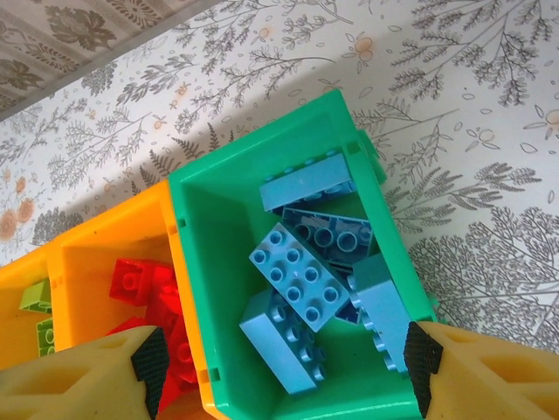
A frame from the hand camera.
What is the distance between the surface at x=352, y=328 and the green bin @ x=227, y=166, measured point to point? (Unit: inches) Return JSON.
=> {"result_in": 5.4}
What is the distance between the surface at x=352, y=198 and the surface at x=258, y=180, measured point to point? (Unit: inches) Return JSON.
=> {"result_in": 2.7}
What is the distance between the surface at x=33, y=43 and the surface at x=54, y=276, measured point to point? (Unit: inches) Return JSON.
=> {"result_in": 11.4}
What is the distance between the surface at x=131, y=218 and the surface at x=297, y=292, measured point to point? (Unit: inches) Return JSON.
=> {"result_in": 5.1}
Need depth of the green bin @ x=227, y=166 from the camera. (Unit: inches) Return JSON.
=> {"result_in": 8.2}
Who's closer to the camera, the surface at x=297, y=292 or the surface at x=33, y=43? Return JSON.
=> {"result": "surface at x=297, y=292"}
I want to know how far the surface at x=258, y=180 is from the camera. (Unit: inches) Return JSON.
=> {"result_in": 9.6}
